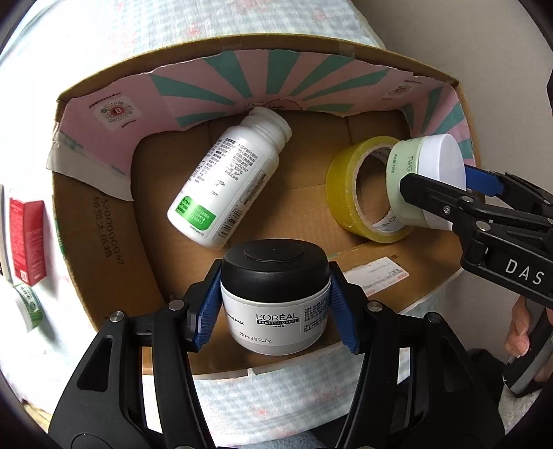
Question: Cropping away the half of the image without the part of the open cardboard box at (104, 249), which half would be kept, left or right?
Answer: Left.

Question: If x were measured leftward from the right edge, which of the open cardboard box at (104, 249) and the image centre would have the higher x, the centre or the object?
Answer: The object.

Question: If a line-scan sensor read this frame column by column starting from the left edge, which would it capture first, the tape roll or the white pill bottle at (228, 186)?
Answer: The white pill bottle.

Question: Suppose the white pill bottle at (228, 186) stays put and the tape roll is blown away from it. Would the tape roll drift to the right in the photo?
Answer: Yes.

Question: When rendering a z-buffer whose values increase with distance from the camera, which has the larger value, the white pill bottle at (228, 186) or the black lid?
Answer: The white pill bottle.

Question: If a depth image from this camera shows near things brighter, would the black lid appear brighter than the tape roll?
Answer: Yes.

